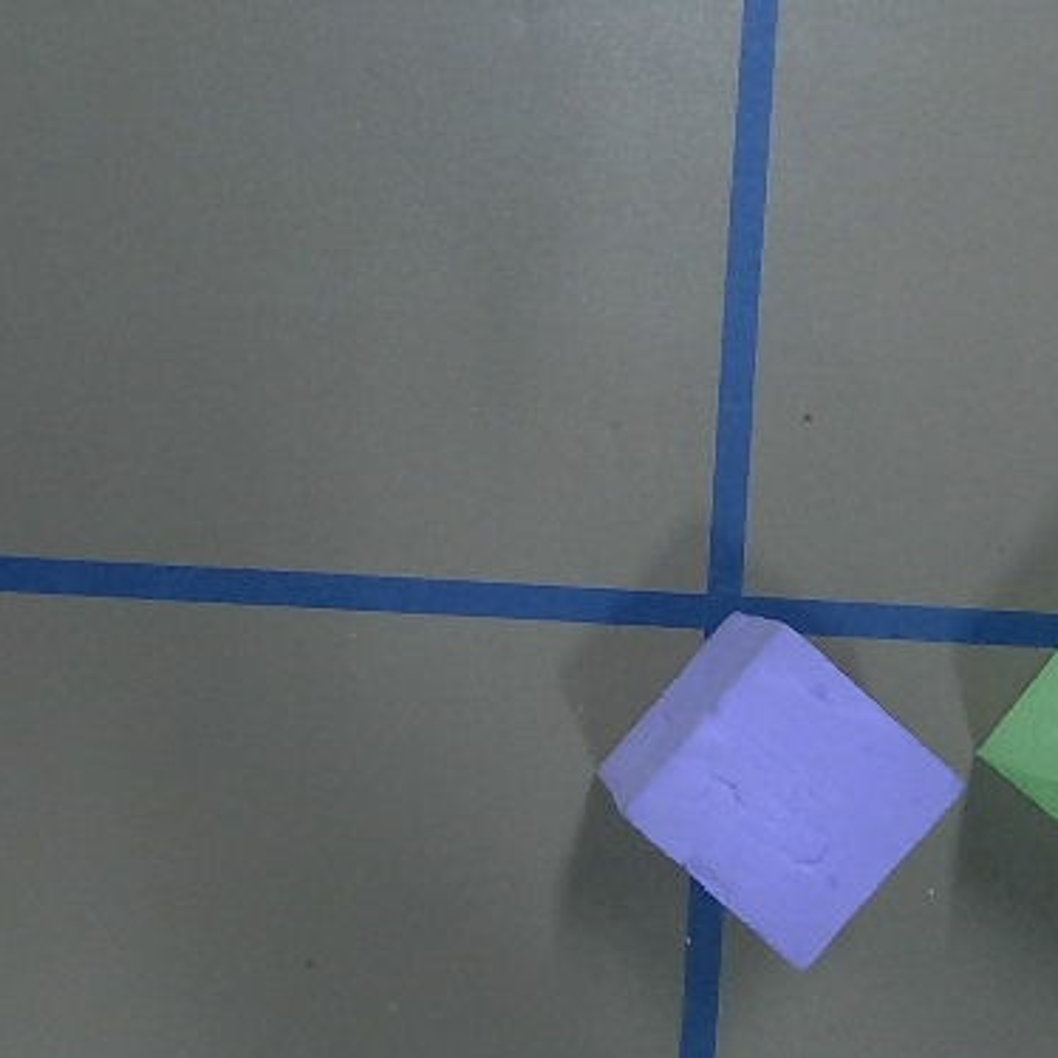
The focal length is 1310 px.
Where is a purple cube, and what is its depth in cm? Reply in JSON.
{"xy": [765, 773], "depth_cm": 31.0}
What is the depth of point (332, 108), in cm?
36.9
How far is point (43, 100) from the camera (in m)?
0.37
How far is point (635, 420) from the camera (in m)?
0.37
